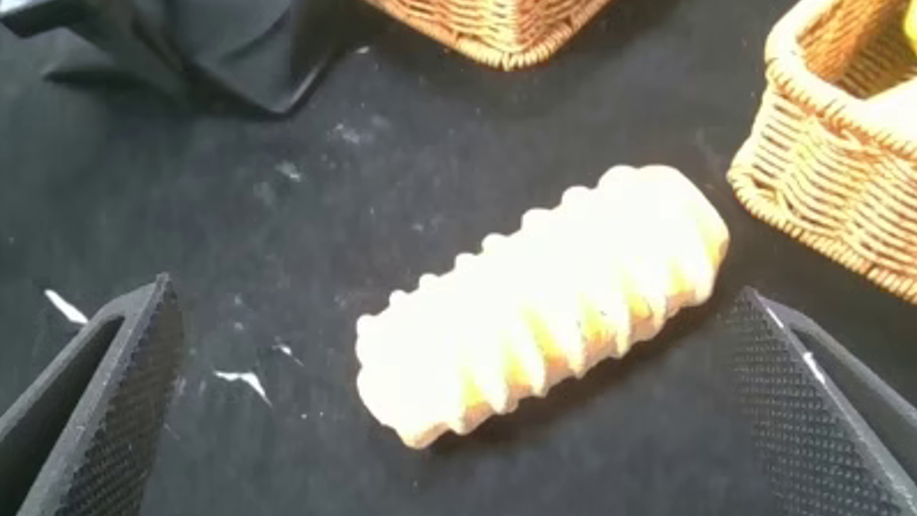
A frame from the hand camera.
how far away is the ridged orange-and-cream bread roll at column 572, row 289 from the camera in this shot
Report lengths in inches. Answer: I'd estimate 10.4 inches.
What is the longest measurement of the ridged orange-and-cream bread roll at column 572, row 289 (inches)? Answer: 5.7 inches or so.
